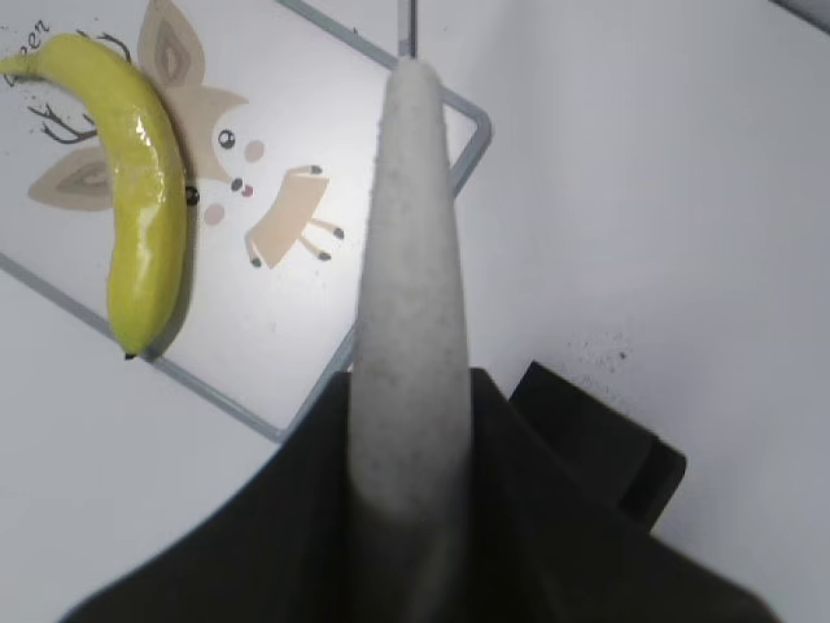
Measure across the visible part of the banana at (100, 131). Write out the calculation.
Real size ≈ 15.5 cm
Edges: (59, 35), (174, 303)
Size in pixels = √((174 − 59)² + (303 − 35)²) = 292 px
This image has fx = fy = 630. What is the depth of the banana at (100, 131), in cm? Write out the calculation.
Depth = focal length × real size ÷ size in pixels = 630 × 15.5 ÷ 292 = 33.4 cm
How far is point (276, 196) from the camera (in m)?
0.361
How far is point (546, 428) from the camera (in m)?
0.310
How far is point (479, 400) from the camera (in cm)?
10.3
